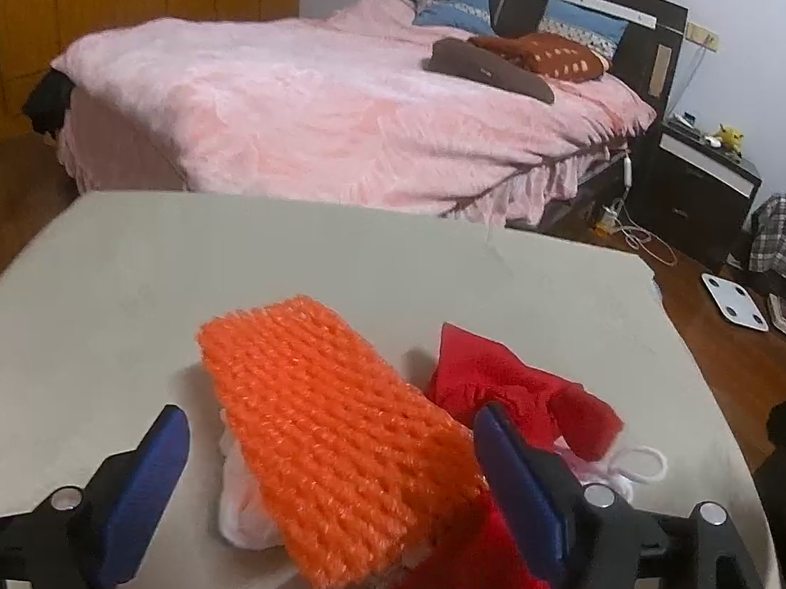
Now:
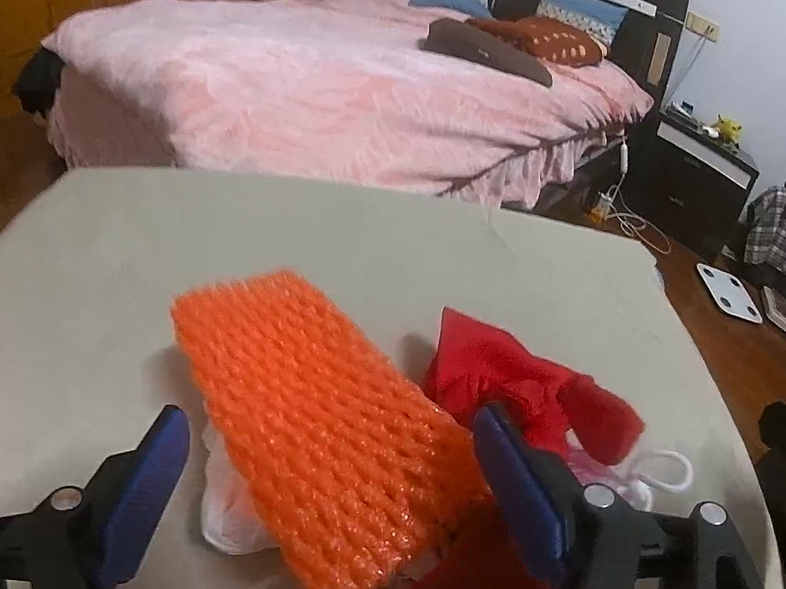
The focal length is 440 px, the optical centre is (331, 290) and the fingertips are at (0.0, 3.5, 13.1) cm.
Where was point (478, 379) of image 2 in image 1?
[474, 388]
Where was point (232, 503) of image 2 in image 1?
[247, 504]
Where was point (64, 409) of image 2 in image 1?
[85, 422]
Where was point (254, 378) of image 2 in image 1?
[268, 390]
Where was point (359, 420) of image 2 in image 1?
[359, 422]
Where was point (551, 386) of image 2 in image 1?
[542, 394]
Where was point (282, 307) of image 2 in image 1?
[297, 328]
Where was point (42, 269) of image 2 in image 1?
[61, 291]
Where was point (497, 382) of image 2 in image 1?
[492, 391]
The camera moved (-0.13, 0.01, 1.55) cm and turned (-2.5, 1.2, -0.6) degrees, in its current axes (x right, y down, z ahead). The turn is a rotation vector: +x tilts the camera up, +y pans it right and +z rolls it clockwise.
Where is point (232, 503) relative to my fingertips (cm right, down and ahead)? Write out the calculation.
In image 1: (247, 504)
Lens distortion: large, but it has little effect on this depth
With the camera's turn undone = (247, 504) rotated by (2.5, -1.2, 0.6) degrees = (237, 481)
Parallax in y = 481 - 503 = -22 px
Pixels from centre = 481 - 290 = 191 px
Depth = (focal length * move down - pixels from centre * move ahead) / parallax = (440 * 0.01 - 191 * 1.55) / (-22) = (4.4 - 296.05) / (-22) = -291.65 / (-22) = 13.3 cm
Right of the camera: about -3.3 cm
Down from the camera: about 7.2 cm
Offset = (right, down, depth) - fingertips = (-3.3, 7.2, 13.3) - (0.0, 3.5, 13.1) = (-3.3, 3.7, 0.2) cm
If I closed now, would that point be between the fingertips? no
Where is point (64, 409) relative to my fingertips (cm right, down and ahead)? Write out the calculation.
In image 1: (85, 422)
Lens distortion: too large to triangulate
Depth by eye: about 18.7 cm
Right of the camera: about -13.5 cm
Down from the camera: about 6.1 cm
Offset = (right, down, depth) - fingertips = (-13.5, 6.1, 18.7) - (0.0, 3.5, 13.1) = (-13.5, 2.6, 5.6) cm
If I closed now, would that point be between the fingertips? no
